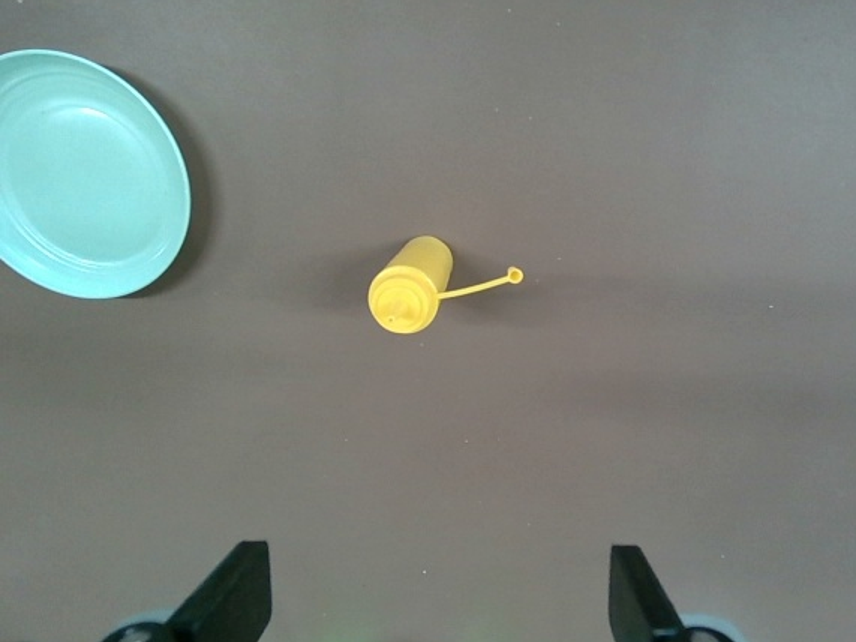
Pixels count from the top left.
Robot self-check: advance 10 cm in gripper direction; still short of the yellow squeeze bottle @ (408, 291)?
yes
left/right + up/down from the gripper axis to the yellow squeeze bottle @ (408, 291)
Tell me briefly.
Move 3.6 cm left and 7.1 cm up.
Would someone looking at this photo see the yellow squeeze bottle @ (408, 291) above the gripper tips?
Yes.
